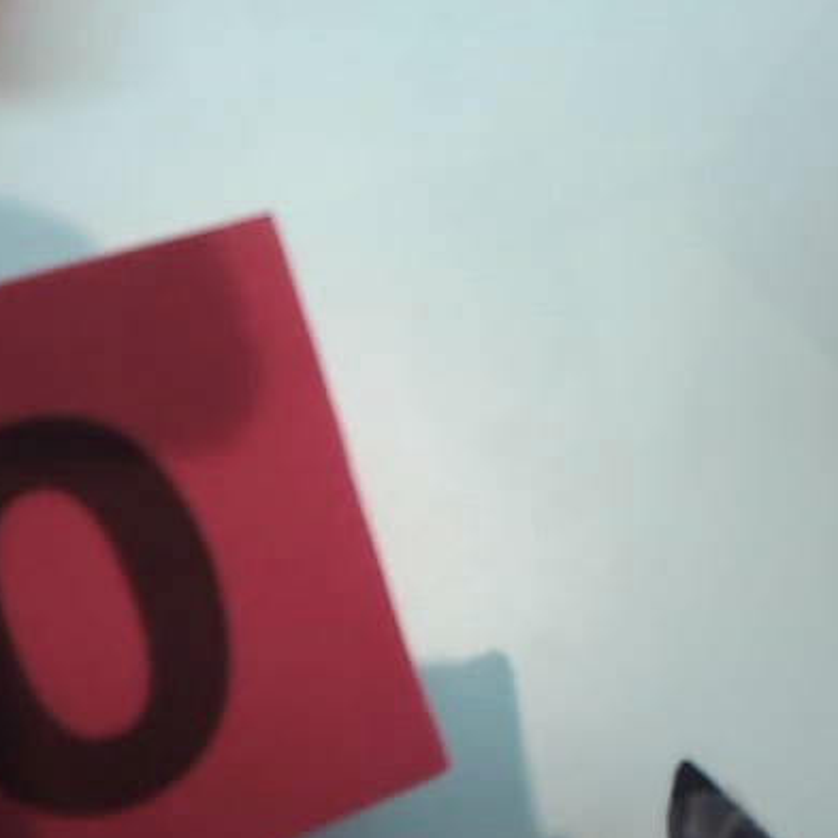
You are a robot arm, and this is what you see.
If I want the jaws centered on the red block at (35, 581) vertically in the wrist view, how far up or down do I go? Give it in centimetres. Answer in a sentence. -> Measured in the wrist cam image, the red block at (35, 581)'s vertical distance from the end effector's aim line is 3.1 cm up.
lateral delta fingertips to the red block at (35, 581)
Give it in centimetres. Answer in a sentence. -> To be in line with the red block at (35, 581), the fingertips should slide 1.7 cm to the left.
The red block at (35, 581) is how far from the camera? Give it in centimetres. Answer in a sentence. -> The red block at (35, 581) sits 7.5 cm from the camera.
